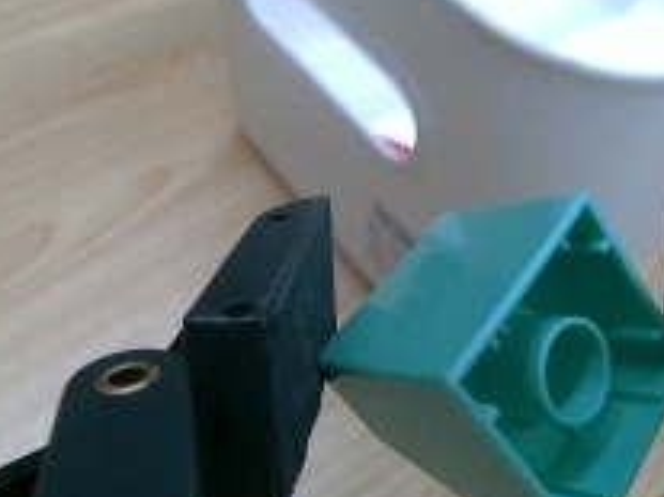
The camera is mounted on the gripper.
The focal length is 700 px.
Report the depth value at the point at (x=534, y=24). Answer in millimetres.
About 353 mm from the camera.

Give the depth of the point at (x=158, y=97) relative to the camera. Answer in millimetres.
Looks like 318 mm.

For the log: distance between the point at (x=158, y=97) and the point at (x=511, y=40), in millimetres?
Around 221 mm, point to point.

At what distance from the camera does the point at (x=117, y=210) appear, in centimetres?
It's about 28.3 cm away.

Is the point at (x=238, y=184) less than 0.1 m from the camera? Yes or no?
no

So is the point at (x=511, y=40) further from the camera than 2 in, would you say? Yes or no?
yes

